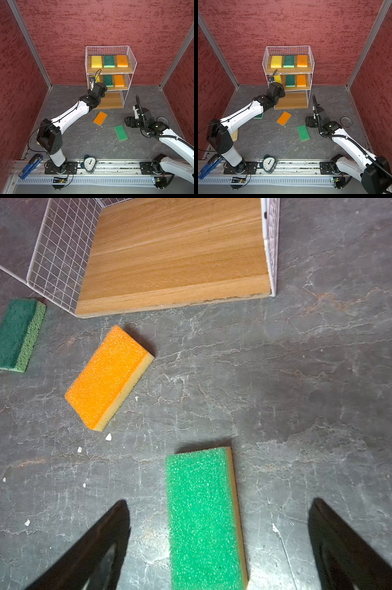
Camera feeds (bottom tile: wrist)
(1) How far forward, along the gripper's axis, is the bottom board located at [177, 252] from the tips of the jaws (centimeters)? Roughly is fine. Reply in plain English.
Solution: Along where the gripper points, the separation between its tips and the bottom board located at [177, 252] is 28 centimeters.
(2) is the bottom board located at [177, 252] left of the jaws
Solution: Yes
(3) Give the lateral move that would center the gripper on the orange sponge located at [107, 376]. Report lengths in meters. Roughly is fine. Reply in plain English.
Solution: The off-center distance of the orange sponge located at [107, 376] from the gripper centerline is 0.13 meters left.
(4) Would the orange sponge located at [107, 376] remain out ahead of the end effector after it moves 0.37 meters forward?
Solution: No
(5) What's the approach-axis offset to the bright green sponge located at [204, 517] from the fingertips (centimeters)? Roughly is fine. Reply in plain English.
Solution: The approach-axis offset between the TCP and the bright green sponge located at [204, 517] is 7 centimeters.
